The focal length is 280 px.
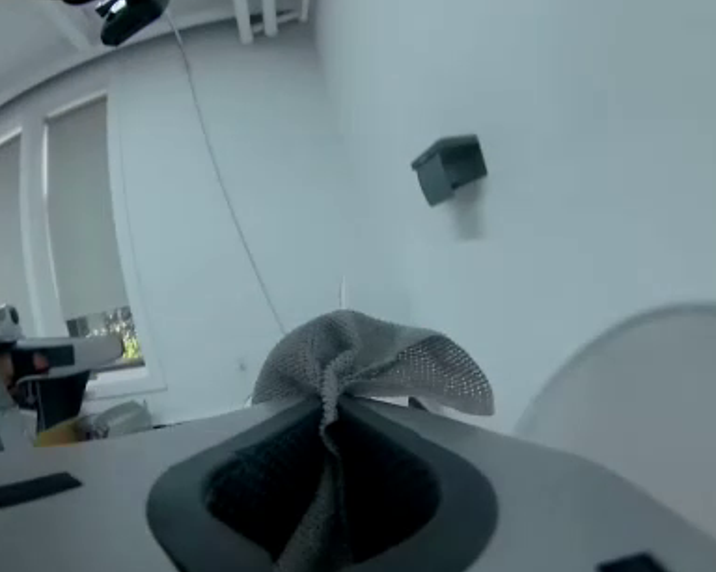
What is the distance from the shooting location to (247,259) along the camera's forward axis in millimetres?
1740

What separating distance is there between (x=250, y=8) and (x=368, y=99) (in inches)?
59.17

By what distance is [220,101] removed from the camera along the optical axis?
164.7 centimetres

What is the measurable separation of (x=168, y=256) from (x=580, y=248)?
206.4 centimetres

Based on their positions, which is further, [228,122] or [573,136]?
[228,122]

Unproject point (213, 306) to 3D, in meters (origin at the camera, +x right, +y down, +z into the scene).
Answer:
(-0.938, 0.148, 1.714)

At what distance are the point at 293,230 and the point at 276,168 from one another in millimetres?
443

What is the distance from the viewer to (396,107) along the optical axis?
965 mm

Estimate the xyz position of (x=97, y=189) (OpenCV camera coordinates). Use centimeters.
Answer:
(-200.2, -71.3, 158.9)

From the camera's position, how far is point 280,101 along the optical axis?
5.652ft

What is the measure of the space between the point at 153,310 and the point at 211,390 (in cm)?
67.1

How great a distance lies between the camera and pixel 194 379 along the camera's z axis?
5.583 feet

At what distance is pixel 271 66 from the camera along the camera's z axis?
5.563 ft

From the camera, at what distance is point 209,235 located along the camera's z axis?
1692 millimetres

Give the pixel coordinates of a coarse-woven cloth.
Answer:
(373, 360)

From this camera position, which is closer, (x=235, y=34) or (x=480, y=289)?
(x=480, y=289)

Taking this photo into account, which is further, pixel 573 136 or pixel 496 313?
pixel 496 313

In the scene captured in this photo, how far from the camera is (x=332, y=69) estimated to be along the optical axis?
151.0cm
